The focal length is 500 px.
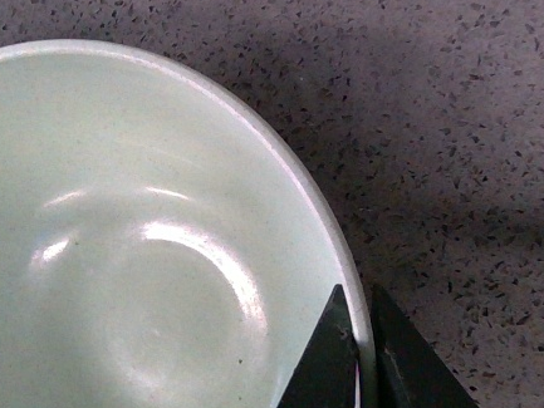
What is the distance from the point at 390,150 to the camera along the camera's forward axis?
146mm

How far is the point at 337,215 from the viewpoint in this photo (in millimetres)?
147

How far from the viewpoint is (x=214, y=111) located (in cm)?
9.5

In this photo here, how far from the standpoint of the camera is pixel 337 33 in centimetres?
15.3

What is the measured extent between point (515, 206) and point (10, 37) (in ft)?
0.580

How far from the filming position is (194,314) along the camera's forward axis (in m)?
0.145

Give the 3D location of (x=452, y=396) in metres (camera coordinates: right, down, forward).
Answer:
(0.025, 0.027, 0.069)

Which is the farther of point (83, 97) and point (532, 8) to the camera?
point (532, 8)

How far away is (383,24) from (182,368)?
11.8 cm

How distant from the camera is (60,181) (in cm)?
14.2

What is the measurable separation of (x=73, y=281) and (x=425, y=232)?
10.3 cm

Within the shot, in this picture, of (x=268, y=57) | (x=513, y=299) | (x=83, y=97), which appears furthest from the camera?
(x=268, y=57)

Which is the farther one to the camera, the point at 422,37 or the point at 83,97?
the point at 422,37

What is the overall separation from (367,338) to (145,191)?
0.083 metres

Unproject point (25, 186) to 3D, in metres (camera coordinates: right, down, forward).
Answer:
(-0.067, -0.005, 0.140)

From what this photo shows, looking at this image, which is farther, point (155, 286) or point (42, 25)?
point (42, 25)

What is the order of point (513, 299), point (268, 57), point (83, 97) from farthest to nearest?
point (268, 57) → point (513, 299) → point (83, 97)

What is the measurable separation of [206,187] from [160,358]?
0.169ft

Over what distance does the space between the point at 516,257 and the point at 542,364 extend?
0.029 metres

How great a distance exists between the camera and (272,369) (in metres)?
0.136

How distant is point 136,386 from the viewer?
0.147 m

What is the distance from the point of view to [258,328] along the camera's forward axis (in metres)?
0.139

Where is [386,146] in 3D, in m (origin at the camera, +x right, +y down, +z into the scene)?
(0.034, -0.017, 0.146)
